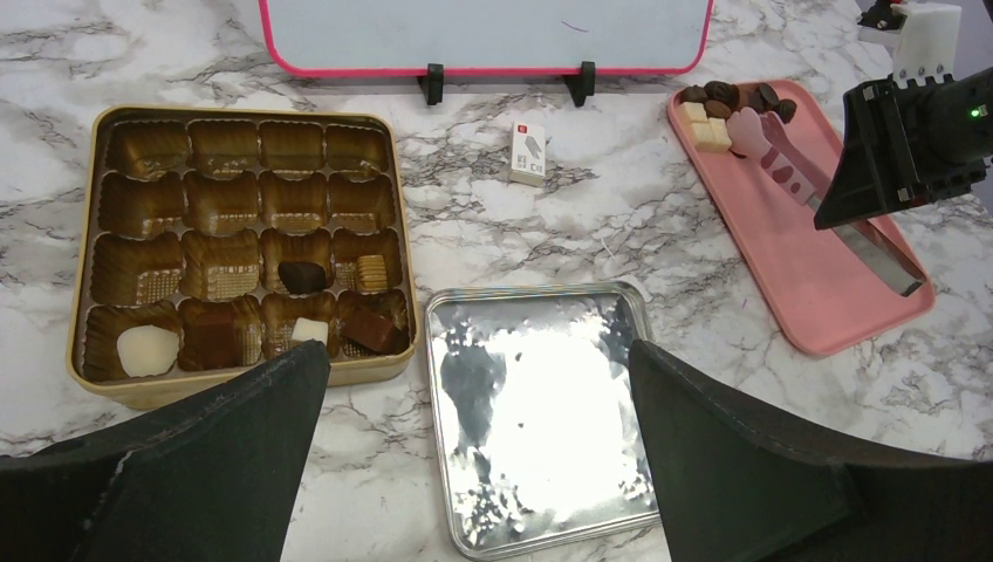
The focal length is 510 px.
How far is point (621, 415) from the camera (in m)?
0.390
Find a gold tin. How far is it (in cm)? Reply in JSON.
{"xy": [228, 192], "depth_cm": 33.3}
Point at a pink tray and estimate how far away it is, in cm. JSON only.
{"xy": [836, 307], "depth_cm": 49.8}
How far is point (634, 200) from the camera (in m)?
0.479
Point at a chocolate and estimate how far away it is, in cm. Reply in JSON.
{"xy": [301, 274], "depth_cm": 32.9}
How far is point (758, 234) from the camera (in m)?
0.505
